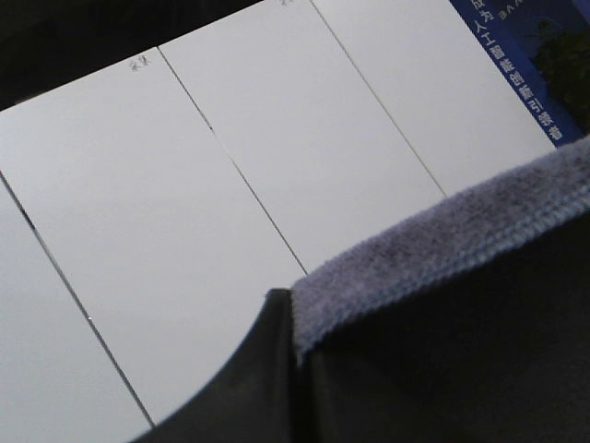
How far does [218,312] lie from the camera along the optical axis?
87.4 centimetres

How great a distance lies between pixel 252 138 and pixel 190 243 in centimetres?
25.8

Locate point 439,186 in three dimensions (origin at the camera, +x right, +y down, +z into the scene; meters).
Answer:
(0.340, -0.033, 1.061)

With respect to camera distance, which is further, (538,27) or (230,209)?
(538,27)

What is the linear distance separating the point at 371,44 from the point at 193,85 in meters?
0.444

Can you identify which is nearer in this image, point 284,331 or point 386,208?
point 284,331

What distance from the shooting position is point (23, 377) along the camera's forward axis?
76.8cm

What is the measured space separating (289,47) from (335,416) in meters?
1.057

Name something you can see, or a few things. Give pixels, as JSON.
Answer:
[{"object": "blue poster", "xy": [536, 54]}]

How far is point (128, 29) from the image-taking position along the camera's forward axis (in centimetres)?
237.5

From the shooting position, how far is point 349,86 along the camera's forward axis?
1067mm

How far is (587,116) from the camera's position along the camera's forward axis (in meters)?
1.139

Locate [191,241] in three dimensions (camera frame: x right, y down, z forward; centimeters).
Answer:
(-19.9, 7.8, 89.2)

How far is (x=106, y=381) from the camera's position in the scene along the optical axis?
797 millimetres

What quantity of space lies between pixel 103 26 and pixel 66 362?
2.036m

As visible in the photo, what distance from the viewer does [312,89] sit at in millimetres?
1039

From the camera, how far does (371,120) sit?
1059 mm

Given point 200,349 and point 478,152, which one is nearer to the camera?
point 200,349
